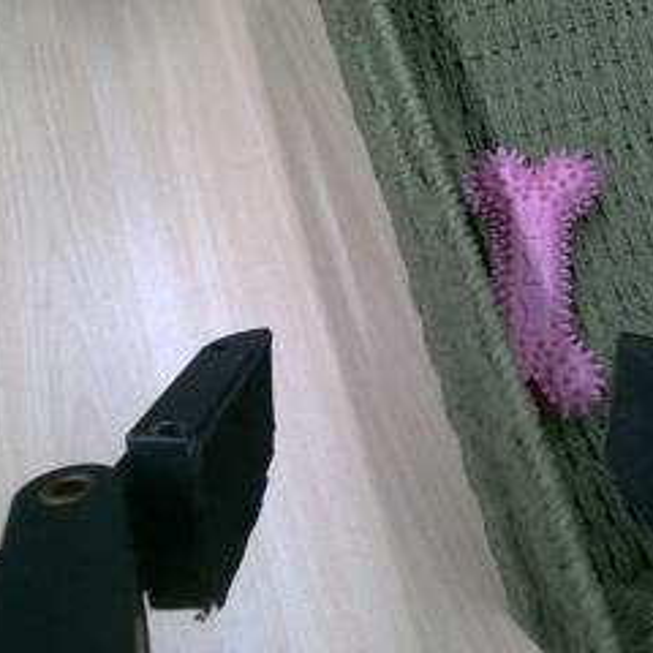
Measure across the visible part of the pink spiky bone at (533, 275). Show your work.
True size ≈ 9.7 cm
Opposite edges: (532, 166), (536, 392)
Apparent size = sqrt((536 - 532)^2 + (392 - 166)^2) = 226 px
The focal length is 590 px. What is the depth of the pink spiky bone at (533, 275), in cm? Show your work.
Distance from the camera = focal length * true size / apparent size = 590 * 9.7 / 226 = 25.3 cm
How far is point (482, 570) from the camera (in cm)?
24.5
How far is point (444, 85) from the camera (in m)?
0.30
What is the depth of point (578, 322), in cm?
26.4
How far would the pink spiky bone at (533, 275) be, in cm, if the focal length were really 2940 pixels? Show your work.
Distance from the camera = focal length * true size / apparent size = 2940 * 9.7 / 226 = 126.2 cm
